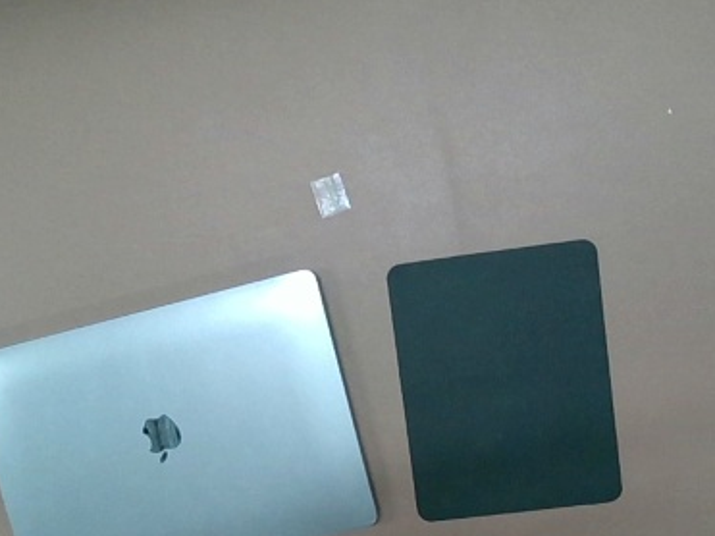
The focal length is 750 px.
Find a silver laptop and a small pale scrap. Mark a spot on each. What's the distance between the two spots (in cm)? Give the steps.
Silver laptop: pixel (176, 436), depth ≈ 60.0 cm
Small pale scrap: pixel (330, 187), depth ≈ 58.5 cm
Offset in the image plane ≈ 23.3 cm
Depth offset = 60.0 - 58.5 = 1.5 cm
Total distance = √(offset in the image plane² + depth offset²) = √(23.3² + 1.5²) = 23.3 cm
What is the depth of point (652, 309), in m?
0.58
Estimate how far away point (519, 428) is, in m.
0.59
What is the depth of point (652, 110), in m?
0.56
